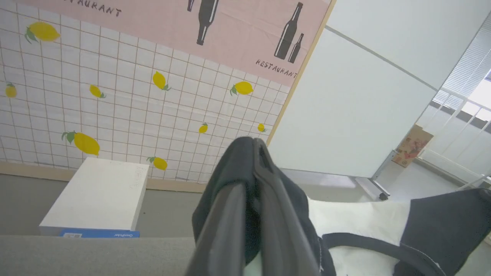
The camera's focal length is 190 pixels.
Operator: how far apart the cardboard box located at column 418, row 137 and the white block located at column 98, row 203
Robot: 296.2 cm
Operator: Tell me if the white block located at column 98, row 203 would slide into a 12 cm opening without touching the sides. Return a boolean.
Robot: False
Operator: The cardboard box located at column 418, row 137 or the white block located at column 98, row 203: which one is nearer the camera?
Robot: The white block
